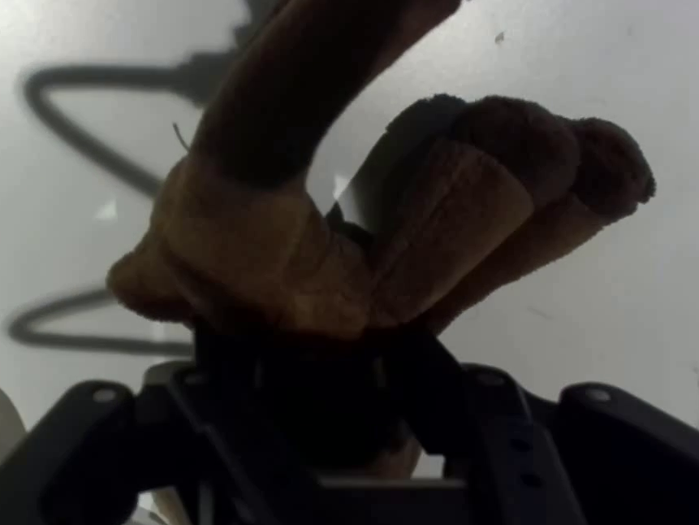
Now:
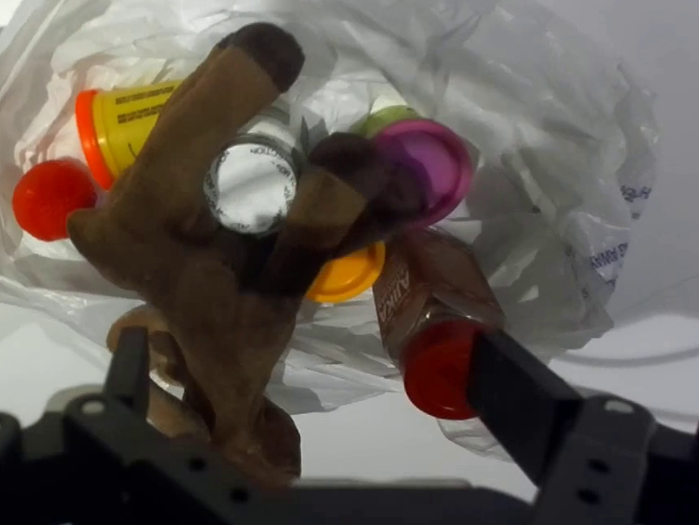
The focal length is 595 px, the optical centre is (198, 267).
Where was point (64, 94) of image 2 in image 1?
out of view
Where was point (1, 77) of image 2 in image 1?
out of view
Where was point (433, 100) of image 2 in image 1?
out of view
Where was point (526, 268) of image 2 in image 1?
out of view
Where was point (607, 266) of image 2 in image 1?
out of view
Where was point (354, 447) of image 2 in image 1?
out of view
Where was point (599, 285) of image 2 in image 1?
out of view
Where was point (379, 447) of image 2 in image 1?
out of view
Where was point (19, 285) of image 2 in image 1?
out of view
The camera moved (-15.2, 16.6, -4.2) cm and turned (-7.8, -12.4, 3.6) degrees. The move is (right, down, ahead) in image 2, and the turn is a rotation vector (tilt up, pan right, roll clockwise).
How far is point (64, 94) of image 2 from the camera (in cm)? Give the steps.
Match in image 1: out of view, so can't triangulate
Estimated depth ≈ 30.8 cm
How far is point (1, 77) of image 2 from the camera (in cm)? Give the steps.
Match in image 1: out of view, so can't triangulate
Estimated depth ≈ 28.2 cm
